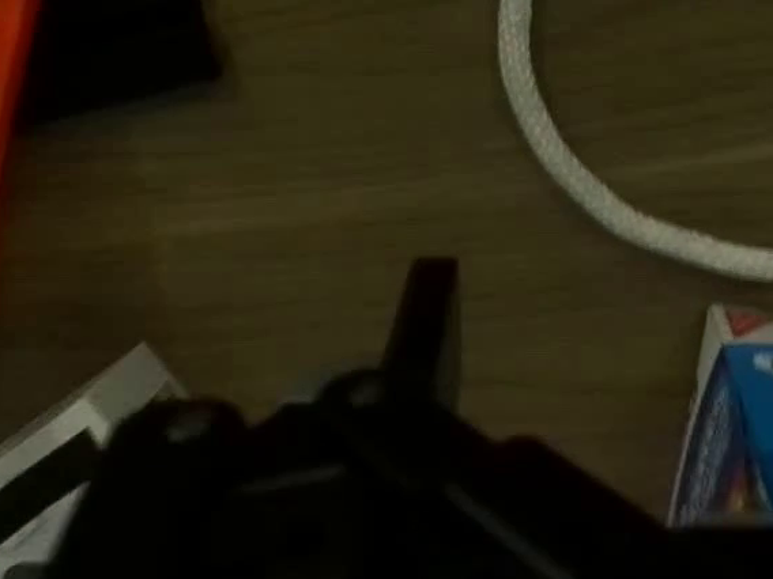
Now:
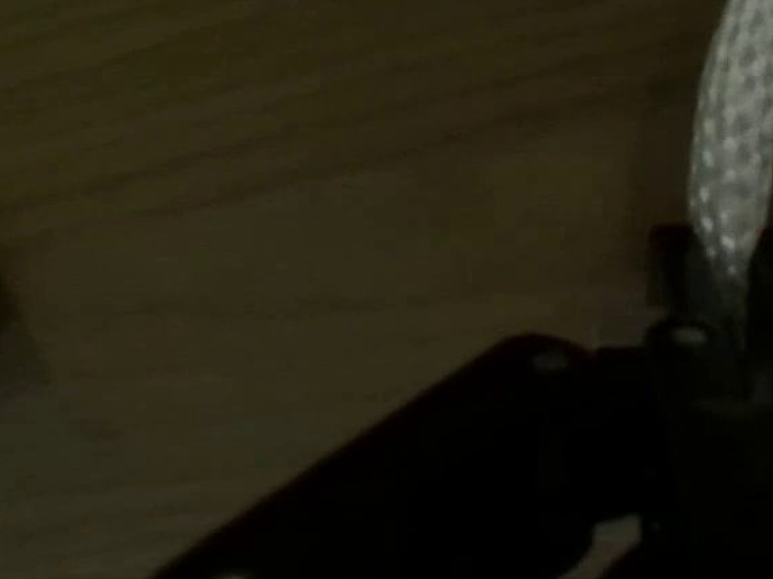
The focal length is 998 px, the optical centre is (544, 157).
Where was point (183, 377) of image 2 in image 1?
[300, 100]
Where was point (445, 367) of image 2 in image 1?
[413, 104]
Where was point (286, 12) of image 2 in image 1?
out of view
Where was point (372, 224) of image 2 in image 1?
[386, 37]
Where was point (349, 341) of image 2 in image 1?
[372, 89]
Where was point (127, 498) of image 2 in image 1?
[270, 156]
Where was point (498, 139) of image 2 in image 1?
[440, 3]
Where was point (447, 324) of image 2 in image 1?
[414, 84]
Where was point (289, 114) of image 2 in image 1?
out of view
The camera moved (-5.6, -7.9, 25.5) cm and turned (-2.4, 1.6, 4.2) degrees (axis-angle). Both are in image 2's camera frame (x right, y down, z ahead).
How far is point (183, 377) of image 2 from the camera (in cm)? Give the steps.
Match in image 1: (300, 100)
Lens distortion: small
Corrected for the turn = (300, 100) rotated by (2.4, -1.6, -4.2) degrees = (264, 77)
Disparity in y = 77 - 377 = -300 px
Pixels from centre = 77 - 157 = -80 px
Depth = (focal length * move down - pixels from centre * move ahead) / disparity = (998 * (-7.9) - (-80) * 25.5) / (-300) = (-7884.2 - (-2040)) / (-300) = -5844.2 / (-300) = 19.5 cm
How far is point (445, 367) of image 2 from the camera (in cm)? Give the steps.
Match in image 1: (413, 104)
Lens distortion: small
Corrected for the turn = (413, 104) rotated by (2.4, -1.6, -4.2) degrees = (379, 73)
Disparity in y = 73 - 367 = -294 px
Pixels from centre = 73 - 157 = -84 px
Depth = (focal length * move down - pixels from centre * move ahead) / disparity = (998 * (-7.9) - (-84) * 25.5) / (-294) = (-7884.2 - (-2142)) / (-294) = -5742.2 / (-294) = 19.5 cm
